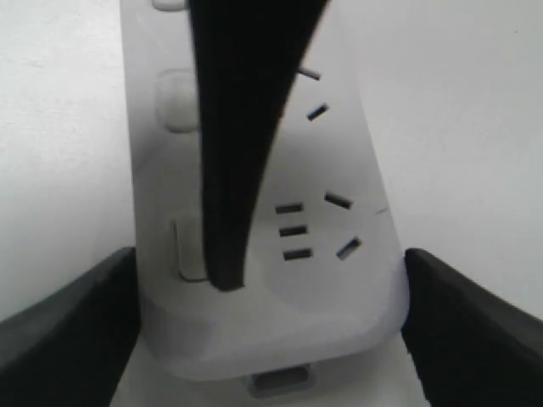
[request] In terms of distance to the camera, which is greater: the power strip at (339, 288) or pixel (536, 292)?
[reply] pixel (536, 292)
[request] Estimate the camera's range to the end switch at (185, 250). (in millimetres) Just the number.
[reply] 103
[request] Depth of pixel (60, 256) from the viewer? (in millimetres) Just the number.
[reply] 129
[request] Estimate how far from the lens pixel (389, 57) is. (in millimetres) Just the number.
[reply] 168
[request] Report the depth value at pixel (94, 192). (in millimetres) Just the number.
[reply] 137
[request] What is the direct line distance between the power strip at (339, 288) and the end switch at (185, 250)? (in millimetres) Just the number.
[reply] 39
